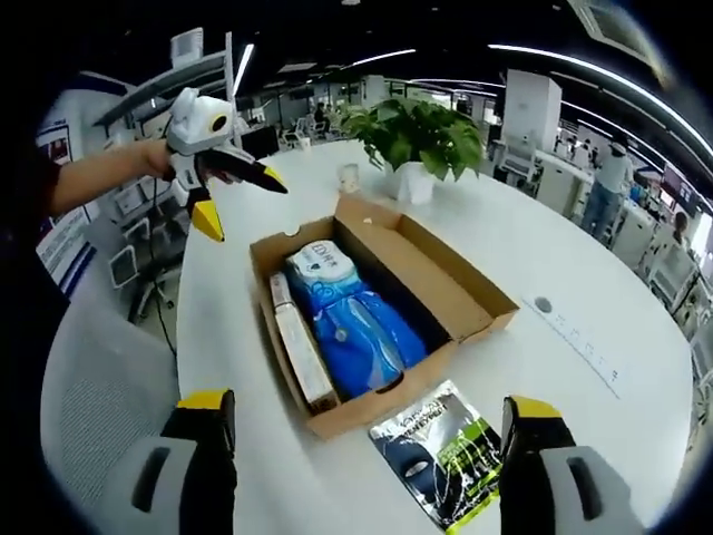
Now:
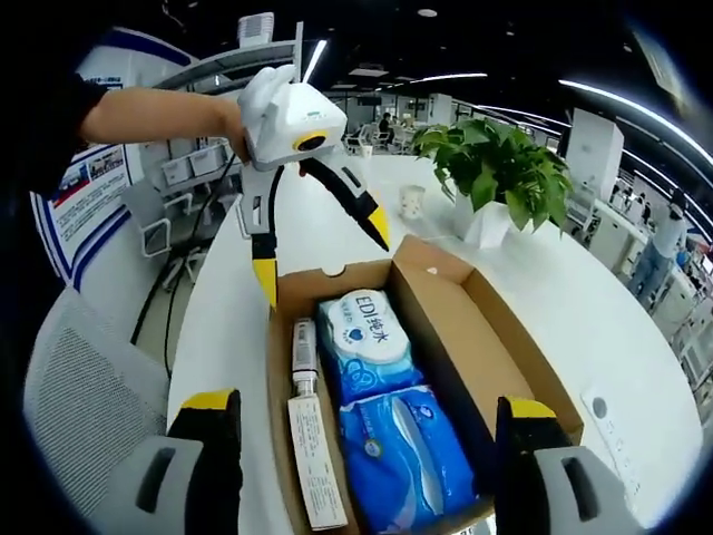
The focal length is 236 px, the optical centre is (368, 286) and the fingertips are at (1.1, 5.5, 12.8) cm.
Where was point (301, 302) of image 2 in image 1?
[272, 260]
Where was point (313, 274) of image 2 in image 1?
[277, 237]
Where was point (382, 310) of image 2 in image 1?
[332, 249]
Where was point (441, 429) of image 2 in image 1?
[388, 312]
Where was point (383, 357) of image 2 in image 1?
[337, 275]
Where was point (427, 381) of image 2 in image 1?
[373, 290]
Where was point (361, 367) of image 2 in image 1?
[322, 286]
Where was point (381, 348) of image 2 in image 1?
[334, 269]
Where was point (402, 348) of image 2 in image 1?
[350, 268]
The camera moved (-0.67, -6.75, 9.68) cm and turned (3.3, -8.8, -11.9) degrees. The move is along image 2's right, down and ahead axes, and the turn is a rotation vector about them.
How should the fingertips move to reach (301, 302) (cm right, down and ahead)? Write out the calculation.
Same point in image 1: (272, 260)
Lens distortion: too large to triangulate
Estimated depth: about 29.4 cm
Right of the camera: about -8.6 cm
Down from the camera: about 2.0 cm
Offset = (right, down, depth) - fingertips = (-8.6, 2.0, 29.4) - (1.1, 5.5, 12.8) = (-9.7, -3.5, 16.6) cm
Would closing now pinch that exact spot? no
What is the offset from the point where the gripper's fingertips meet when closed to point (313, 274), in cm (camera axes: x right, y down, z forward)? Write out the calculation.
Same point in image 1: (277, 237)
Lens distortion: too large to triangulate
Estimated depth: about 27.9 cm
Right of the camera = (x - centre x) * depth / focal length = (313 - 368) * 27.9 / 236 = -6.5 cm
Down from the camera = (y - centre y) * depth / focal length = (274 - 286) * 27.9 / 236 = -1.4 cm
Offset = (right, down, depth) - fingertips = (-6.5, -1.4, 27.9) - (1.1, 5.5, 12.8) = (-7.6, -6.9, 15.1) cm
Would closing now pinch that exact spot? no
